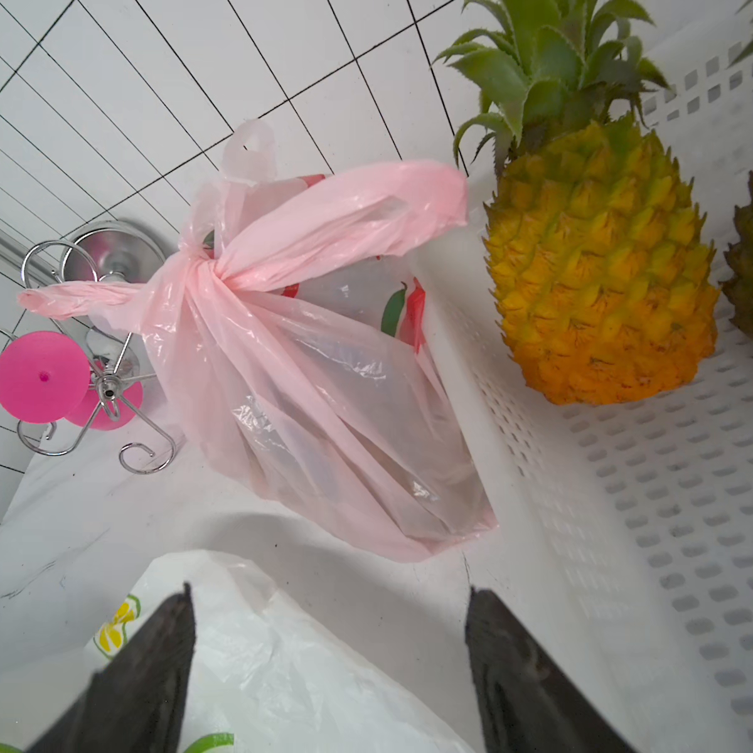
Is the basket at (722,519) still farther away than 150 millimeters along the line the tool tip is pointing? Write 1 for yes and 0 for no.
0
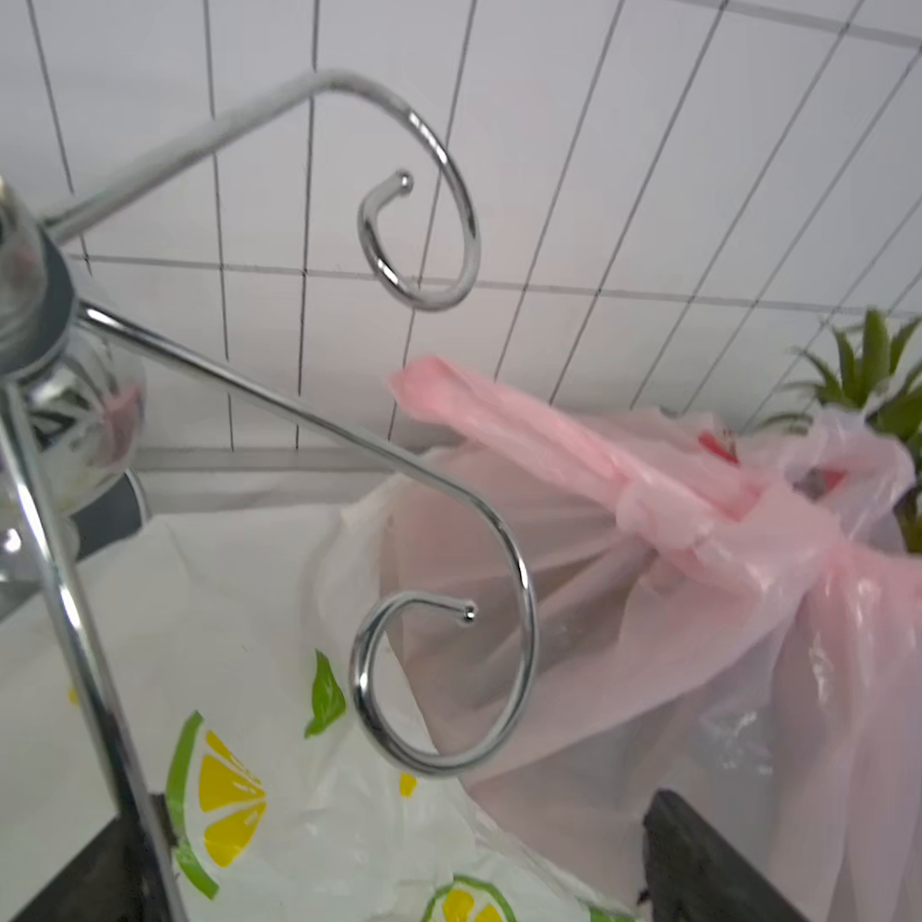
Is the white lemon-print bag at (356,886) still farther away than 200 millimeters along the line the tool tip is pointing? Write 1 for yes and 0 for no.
0
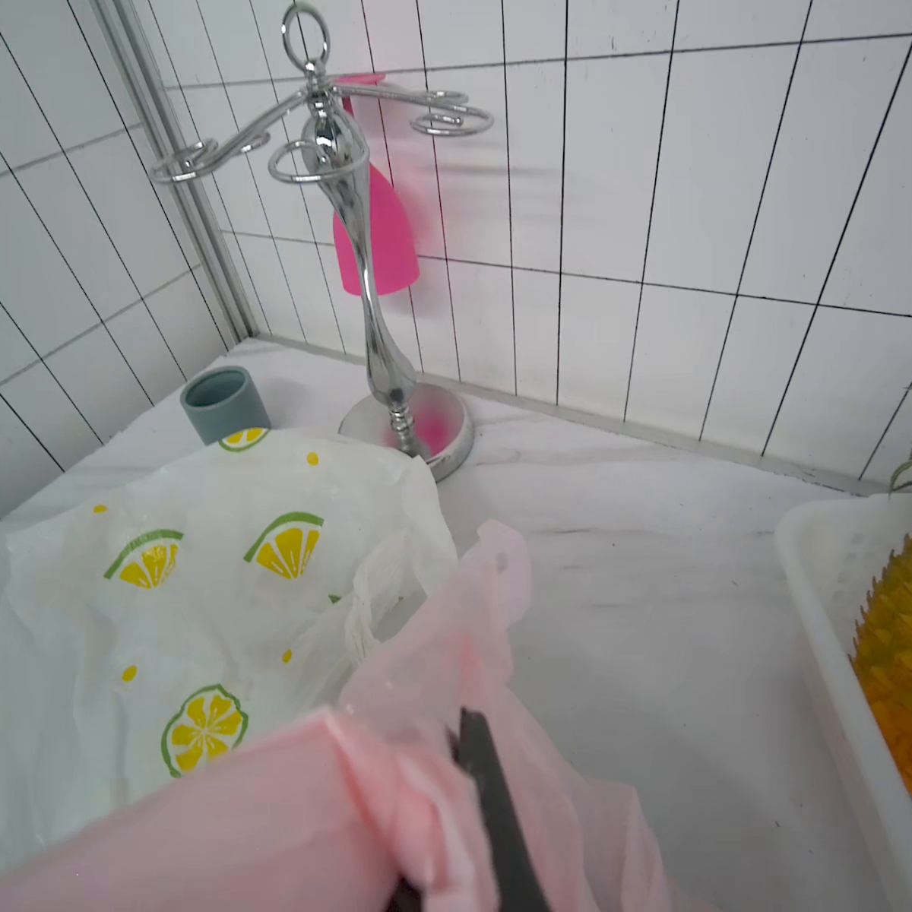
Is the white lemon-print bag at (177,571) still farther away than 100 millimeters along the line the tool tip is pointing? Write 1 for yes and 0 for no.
1
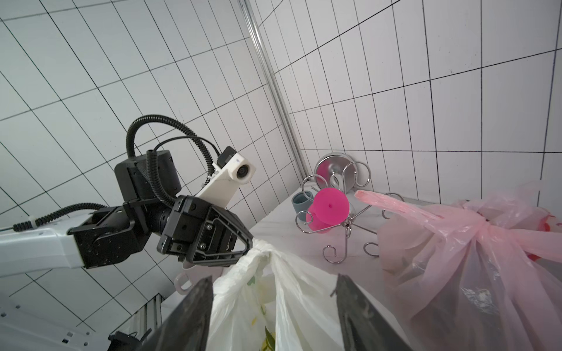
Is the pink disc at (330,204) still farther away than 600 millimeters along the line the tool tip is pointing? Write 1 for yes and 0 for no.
0
